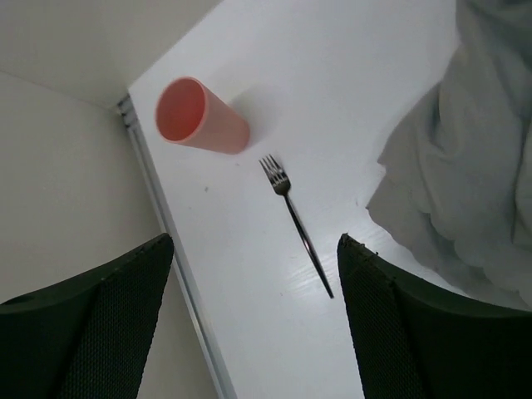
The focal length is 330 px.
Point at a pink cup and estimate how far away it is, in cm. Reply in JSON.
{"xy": [193, 118], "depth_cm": 47.7}
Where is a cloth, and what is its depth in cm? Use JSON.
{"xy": [451, 199], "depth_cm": 37.0}
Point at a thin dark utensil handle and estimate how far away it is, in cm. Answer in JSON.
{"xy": [303, 236], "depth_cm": 45.3}
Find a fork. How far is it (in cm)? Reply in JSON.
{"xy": [279, 180], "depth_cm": 47.7}
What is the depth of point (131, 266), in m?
0.105
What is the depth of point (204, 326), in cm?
53.4
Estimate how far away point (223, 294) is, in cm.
50.8
